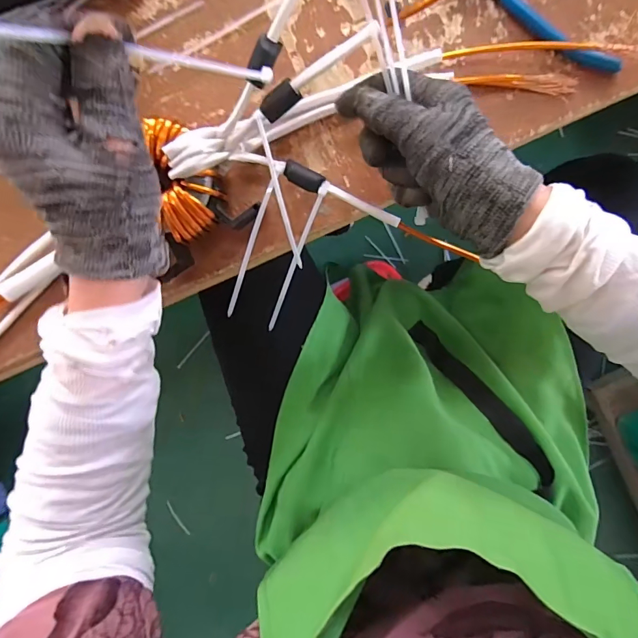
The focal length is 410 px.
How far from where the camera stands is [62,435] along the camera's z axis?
10.10 inches

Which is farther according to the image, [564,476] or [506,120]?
[564,476]

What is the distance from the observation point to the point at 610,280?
22.1cm

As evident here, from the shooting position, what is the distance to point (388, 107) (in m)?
0.23

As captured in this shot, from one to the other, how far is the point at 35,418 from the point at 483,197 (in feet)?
0.97

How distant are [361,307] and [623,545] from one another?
1115mm

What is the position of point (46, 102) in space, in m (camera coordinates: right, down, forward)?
(-0.120, -0.096, 0.181)

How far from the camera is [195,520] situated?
47.15 inches

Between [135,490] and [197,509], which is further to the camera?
[197,509]

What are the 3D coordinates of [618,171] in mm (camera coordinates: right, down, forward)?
(375, -185, 479)

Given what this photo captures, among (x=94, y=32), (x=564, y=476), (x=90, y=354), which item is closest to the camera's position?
(x=94, y=32)

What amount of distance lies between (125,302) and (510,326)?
16.15 inches

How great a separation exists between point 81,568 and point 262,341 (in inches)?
9.85

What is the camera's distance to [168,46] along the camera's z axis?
0.33 m

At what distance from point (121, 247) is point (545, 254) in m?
0.23

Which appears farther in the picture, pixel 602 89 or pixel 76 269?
pixel 602 89

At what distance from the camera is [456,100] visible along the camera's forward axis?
0.738 ft

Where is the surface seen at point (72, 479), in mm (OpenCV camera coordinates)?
(-152, 98, 270)

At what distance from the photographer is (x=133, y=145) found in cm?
19.5

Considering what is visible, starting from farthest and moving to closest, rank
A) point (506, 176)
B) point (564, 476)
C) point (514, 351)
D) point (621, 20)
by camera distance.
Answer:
point (514, 351)
point (564, 476)
point (621, 20)
point (506, 176)

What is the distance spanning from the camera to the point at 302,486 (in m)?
0.42

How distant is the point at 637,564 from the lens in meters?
1.06

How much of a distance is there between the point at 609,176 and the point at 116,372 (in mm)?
582
